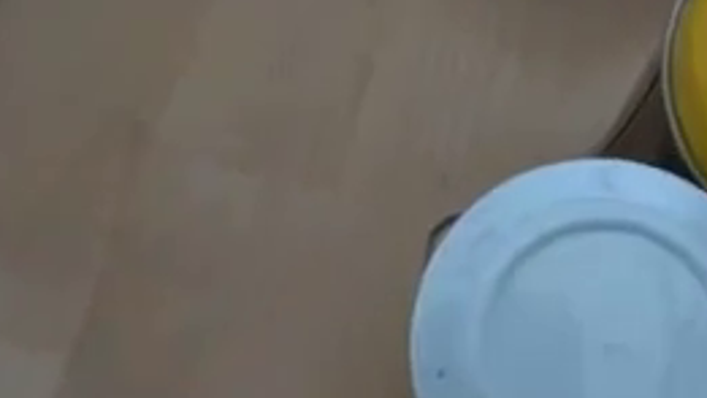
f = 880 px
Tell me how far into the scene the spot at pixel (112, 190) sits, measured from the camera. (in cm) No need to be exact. 22
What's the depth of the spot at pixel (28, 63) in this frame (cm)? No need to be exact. 23
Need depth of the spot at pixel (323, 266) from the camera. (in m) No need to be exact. 0.21
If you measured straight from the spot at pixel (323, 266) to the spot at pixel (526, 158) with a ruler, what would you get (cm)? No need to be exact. 6
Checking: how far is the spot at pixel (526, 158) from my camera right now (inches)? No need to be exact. 8
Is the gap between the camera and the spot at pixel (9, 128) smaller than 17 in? yes
